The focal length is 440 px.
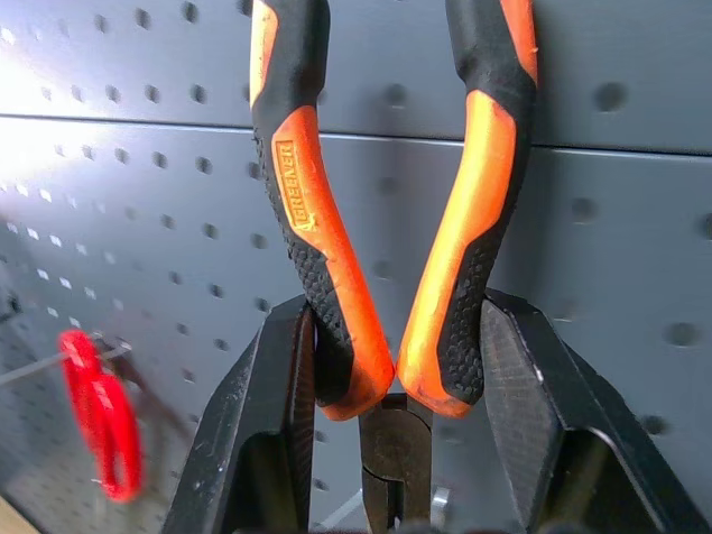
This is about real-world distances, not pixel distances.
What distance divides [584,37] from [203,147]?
4.49 inches

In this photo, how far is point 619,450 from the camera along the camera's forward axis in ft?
0.186

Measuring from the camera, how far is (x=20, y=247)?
9.55 inches

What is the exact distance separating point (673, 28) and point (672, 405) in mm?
81

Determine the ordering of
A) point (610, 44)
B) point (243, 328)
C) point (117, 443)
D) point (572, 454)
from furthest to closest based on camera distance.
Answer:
point (117, 443) → point (243, 328) → point (610, 44) → point (572, 454)

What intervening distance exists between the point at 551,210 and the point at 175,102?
0.124m

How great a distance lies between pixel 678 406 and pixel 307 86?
0.354 ft

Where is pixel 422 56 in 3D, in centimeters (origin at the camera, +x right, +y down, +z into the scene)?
(1.6, -5.0, 10.4)

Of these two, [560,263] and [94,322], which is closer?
[560,263]

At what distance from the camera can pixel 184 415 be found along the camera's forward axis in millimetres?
201

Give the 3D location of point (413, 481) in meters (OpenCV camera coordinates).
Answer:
(0.012, 0.044, 0.090)

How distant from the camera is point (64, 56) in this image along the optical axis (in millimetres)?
174

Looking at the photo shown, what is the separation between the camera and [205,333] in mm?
175

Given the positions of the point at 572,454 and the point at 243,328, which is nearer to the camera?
the point at 572,454

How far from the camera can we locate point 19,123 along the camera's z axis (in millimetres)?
205

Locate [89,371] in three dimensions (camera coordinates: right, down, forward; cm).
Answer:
(-12.0, 4.7, 19.6)

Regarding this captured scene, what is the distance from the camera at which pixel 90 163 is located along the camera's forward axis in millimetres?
183

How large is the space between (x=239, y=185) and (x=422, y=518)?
0.108 metres

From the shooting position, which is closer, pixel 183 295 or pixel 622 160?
pixel 622 160

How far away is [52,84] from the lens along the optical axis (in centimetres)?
18.3

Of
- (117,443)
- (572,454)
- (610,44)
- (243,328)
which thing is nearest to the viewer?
(572,454)

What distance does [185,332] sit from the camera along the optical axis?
0.182 meters

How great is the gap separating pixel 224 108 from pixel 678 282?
130 millimetres
